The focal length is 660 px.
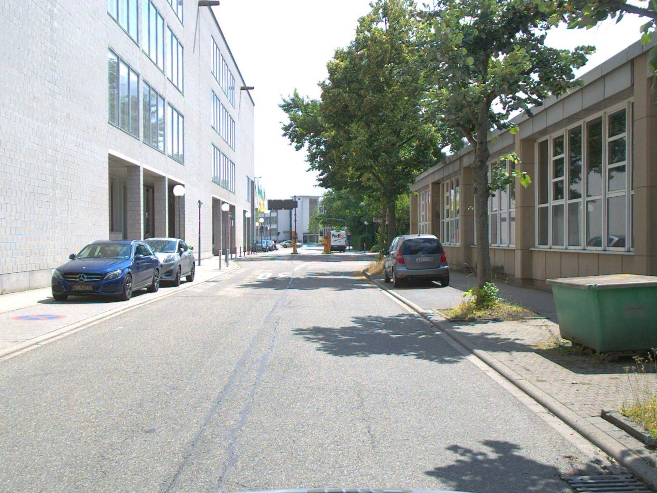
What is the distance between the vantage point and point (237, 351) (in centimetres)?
901

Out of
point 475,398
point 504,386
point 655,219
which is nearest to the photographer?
point 475,398

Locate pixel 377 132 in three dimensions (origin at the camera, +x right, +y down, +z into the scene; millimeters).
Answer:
(1893, -4158, 25482)

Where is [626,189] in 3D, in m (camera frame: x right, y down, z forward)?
(6.43, -1.18, 14.34)

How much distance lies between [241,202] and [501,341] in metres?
66.5

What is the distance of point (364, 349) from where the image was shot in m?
9.30

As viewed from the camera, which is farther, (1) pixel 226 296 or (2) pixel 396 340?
(1) pixel 226 296

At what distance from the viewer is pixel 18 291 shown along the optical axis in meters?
18.5

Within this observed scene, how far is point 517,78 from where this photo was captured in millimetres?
11297

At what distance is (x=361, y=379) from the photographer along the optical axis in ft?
24.3

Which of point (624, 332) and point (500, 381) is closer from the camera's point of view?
point (500, 381)

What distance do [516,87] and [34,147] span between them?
14484 mm

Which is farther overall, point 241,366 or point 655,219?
point 655,219

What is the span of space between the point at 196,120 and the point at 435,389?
138 ft

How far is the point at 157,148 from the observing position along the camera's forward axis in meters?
35.3

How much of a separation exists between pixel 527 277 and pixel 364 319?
906 cm

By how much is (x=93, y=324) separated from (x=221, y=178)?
47.6 meters

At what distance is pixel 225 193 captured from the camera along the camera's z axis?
2441 inches

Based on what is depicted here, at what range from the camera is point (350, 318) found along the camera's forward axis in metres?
12.9

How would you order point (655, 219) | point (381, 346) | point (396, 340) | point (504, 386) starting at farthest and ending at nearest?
1. point (655, 219)
2. point (396, 340)
3. point (381, 346)
4. point (504, 386)

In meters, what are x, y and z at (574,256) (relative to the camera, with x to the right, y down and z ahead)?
(6.26, 0.26, 16.93)

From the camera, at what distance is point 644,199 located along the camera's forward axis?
12.6m

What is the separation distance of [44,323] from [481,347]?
8.01 m
